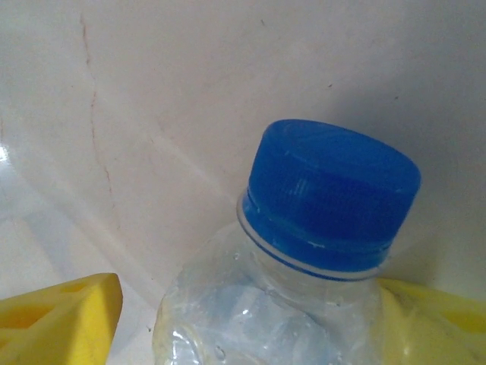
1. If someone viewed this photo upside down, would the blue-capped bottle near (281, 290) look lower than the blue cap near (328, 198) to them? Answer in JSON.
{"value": "no"}
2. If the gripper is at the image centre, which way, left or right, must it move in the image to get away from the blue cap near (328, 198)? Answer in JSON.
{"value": "left"}
